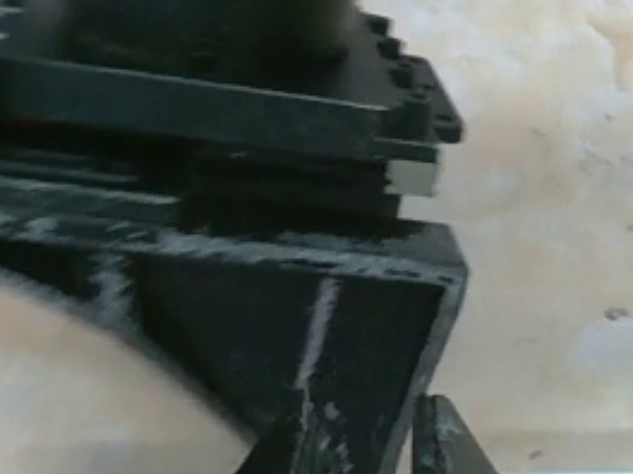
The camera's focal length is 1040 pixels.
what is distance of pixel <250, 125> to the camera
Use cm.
18.1 cm
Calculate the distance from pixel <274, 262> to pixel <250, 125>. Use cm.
2.4 cm
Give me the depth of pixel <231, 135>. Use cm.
18.1 cm
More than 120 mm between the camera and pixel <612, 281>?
yes
